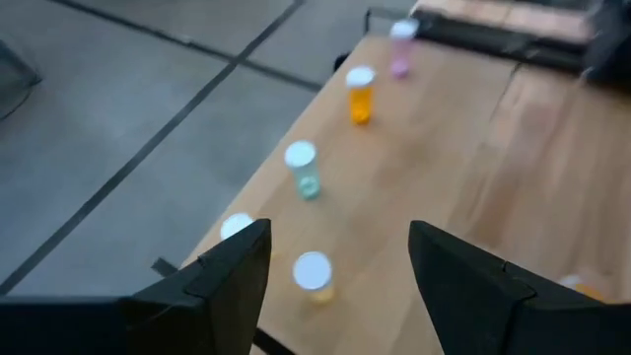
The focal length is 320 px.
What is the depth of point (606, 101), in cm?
51.8
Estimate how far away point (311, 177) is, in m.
0.295
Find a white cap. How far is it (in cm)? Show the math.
Pixel: (312, 266)
Edges: (312, 251), (312, 290)
Apparent size = 290 - 251 = 39 px
Real size ≈ 2.6 cm
Distance = focal length · real size / apparent size = 320 · 2.6 / 39 = 21.3 cm
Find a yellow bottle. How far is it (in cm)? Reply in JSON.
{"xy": [360, 77], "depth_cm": 31.7}
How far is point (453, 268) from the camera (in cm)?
8.0
